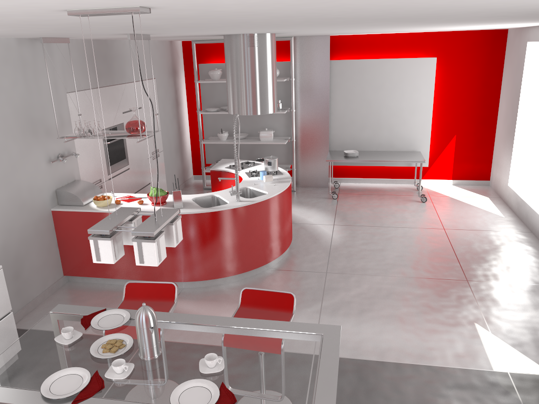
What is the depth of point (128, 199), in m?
5.210
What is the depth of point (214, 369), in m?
2.218
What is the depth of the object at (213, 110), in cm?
800.6
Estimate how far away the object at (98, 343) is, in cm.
239.4
